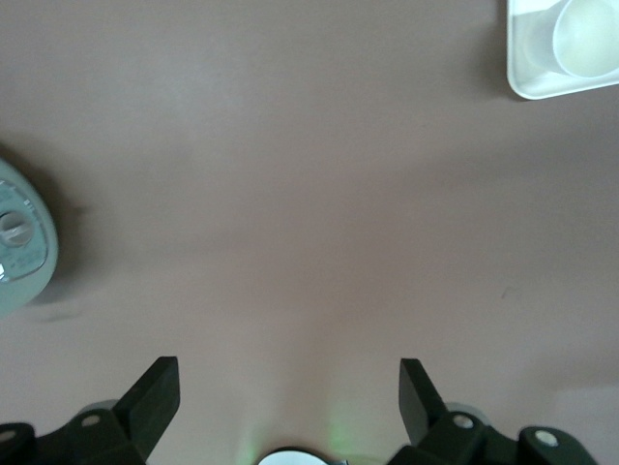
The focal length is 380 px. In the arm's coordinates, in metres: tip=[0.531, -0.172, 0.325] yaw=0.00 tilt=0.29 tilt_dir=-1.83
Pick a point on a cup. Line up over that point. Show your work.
Cup: pixel (573, 41)
Spot straight below the gripper: (324, 190)
Offset right in the image: about 0.258 m
Offset up in the image: about 0.162 m
Image right, in the arm's axes = (cos(yaw), sin(yaw)) = (cos(0.00), sin(0.00)) = (1.000, 0.000)
Image up, in the arm's axes = (-sin(yaw), cos(yaw)) = (0.000, 1.000)
Move = offset right * image right + offset up * image up = 0.258 * (1.000, 0.000) + 0.162 * (0.000, 1.000) = (0.258, 0.162) m
New position = tip + move = (0.531, -0.172) + (0.258, 0.162) = (0.789, -0.010) m
Length of the move = sqrt(0.258^2 + 0.162^2) = 0.305 m
Lined up before the move (within 0.02 m)? 0.305 >= 0.02, so no
